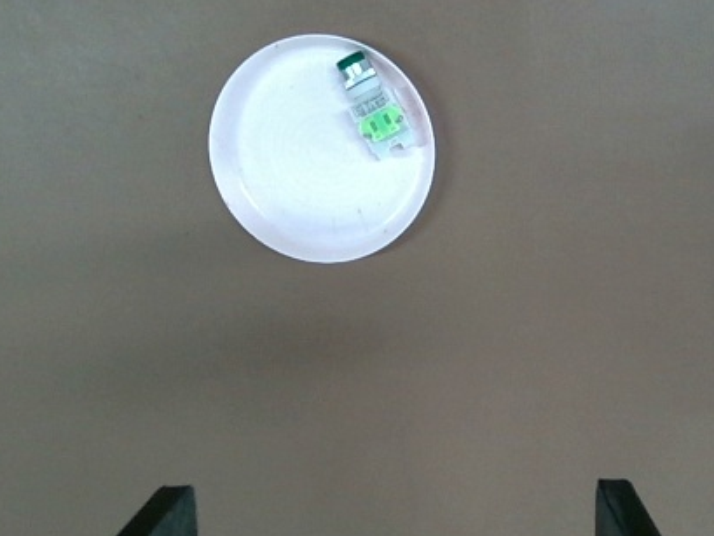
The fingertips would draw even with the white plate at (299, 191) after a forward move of 41.5 cm.
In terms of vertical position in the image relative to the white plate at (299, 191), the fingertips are further down.
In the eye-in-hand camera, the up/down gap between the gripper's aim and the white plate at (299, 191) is 6.8 cm up.
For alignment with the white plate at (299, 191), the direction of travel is left.
